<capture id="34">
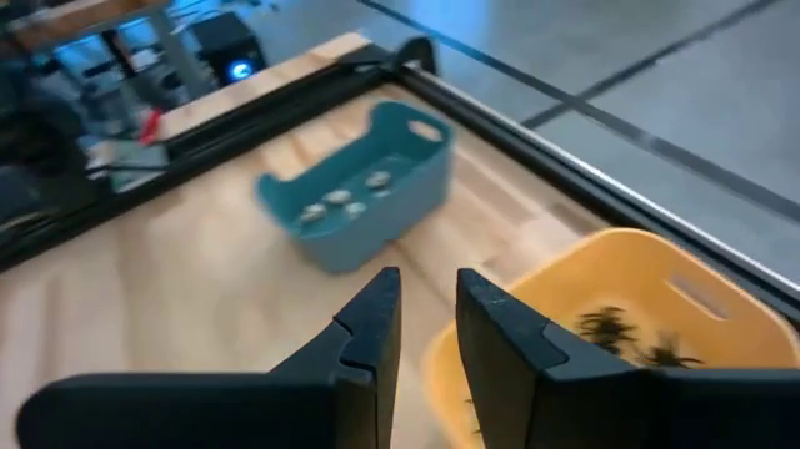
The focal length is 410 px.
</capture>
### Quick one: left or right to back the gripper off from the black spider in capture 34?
left

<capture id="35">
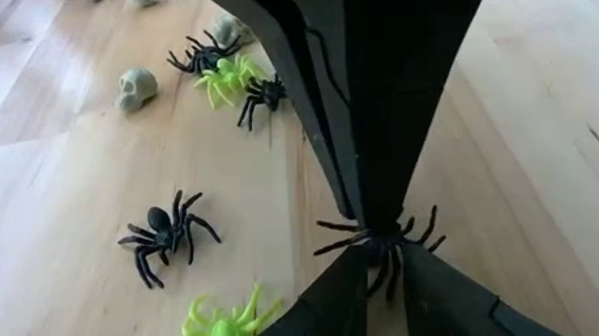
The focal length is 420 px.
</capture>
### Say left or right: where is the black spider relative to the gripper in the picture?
left

